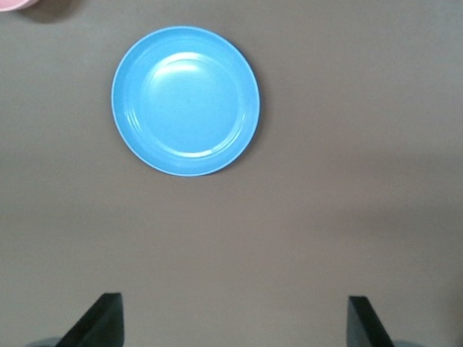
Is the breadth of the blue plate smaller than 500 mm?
Yes.
